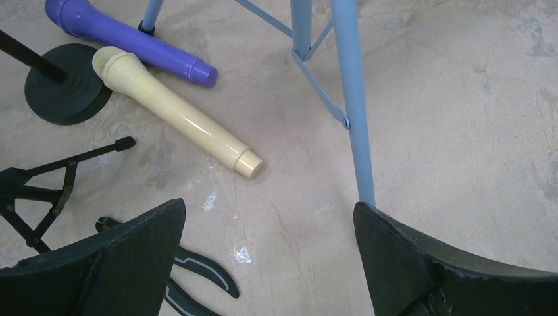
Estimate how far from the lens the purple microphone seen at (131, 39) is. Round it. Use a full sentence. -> The depth at the purple microphone seen at (131, 39) is 0.34m.
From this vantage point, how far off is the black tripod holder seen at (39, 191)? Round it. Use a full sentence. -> The distance from the camera to the black tripod holder seen at (39, 191) is 0.29m.
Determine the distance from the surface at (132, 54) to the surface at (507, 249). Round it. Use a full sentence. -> A straight line from the surface at (132, 54) to the surface at (507, 249) would be 0.46m long.
